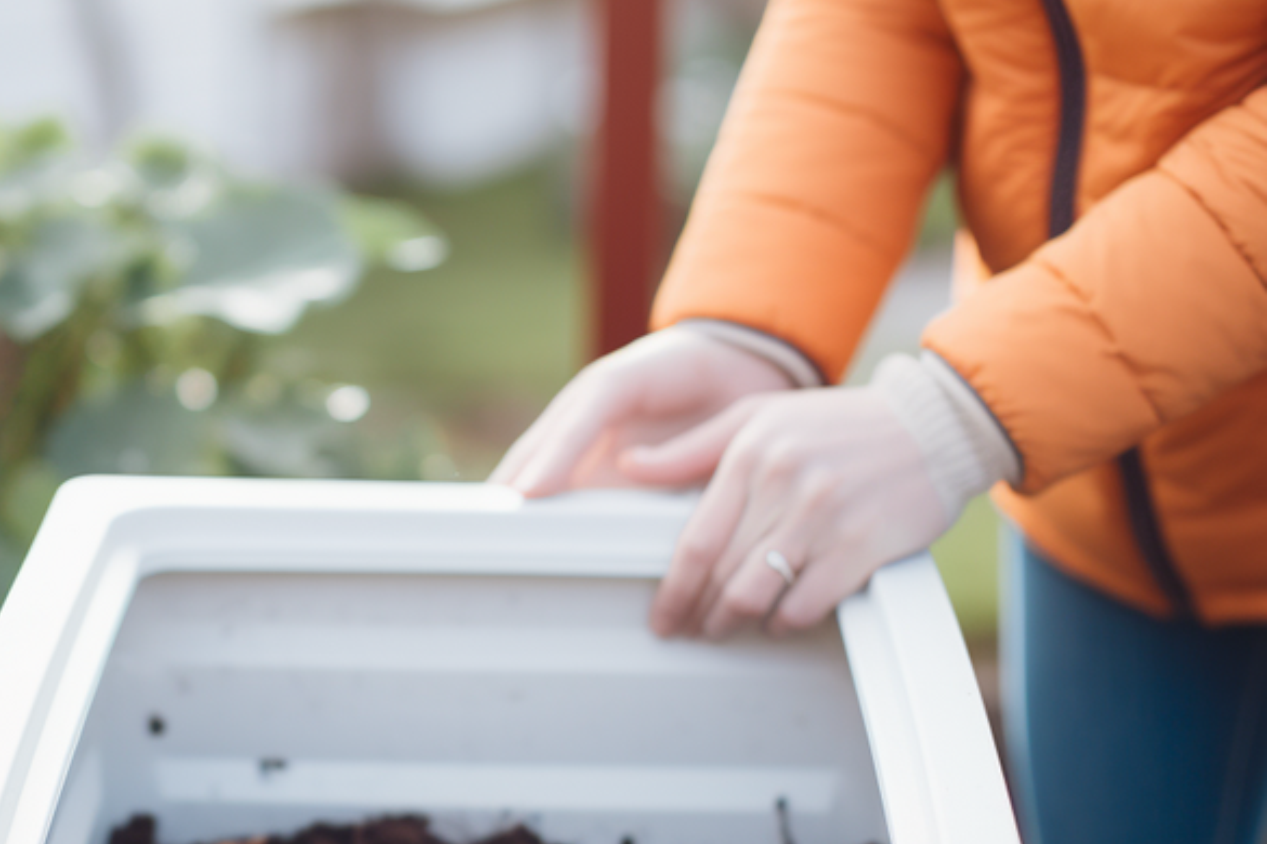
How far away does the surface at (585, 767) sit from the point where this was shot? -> approximately 1120mm
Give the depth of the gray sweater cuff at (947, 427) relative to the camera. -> approximately 1021mm
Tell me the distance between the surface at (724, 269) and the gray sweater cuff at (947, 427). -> approximately 174mm
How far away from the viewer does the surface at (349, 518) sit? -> approximately 1088mm
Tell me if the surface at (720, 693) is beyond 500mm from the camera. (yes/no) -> yes
